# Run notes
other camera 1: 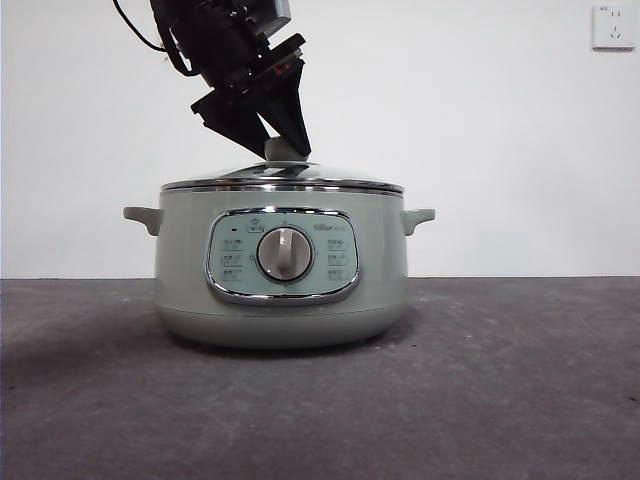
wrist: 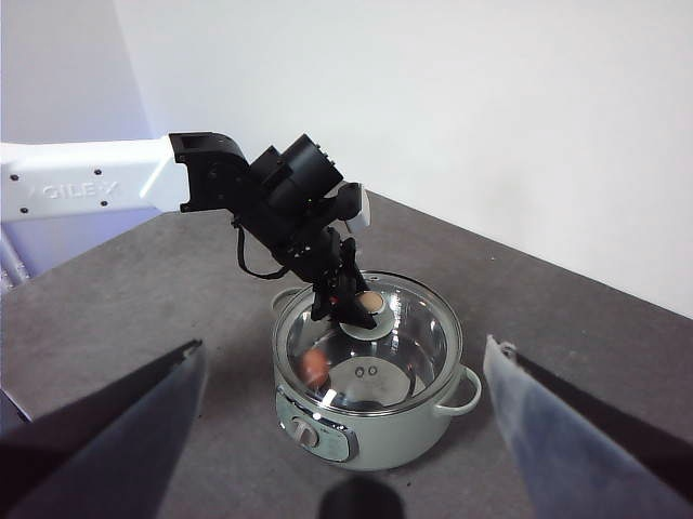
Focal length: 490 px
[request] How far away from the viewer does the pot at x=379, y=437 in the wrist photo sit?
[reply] 550 mm
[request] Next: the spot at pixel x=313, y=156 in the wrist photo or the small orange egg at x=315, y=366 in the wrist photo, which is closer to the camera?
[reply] the spot at pixel x=313, y=156 in the wrist photo
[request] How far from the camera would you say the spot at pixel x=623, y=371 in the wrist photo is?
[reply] 734 mm
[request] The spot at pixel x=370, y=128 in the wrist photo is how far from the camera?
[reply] 1036 mm
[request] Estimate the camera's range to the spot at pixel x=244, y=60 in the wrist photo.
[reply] 1138 mm
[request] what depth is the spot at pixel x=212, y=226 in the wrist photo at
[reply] 1020 mm
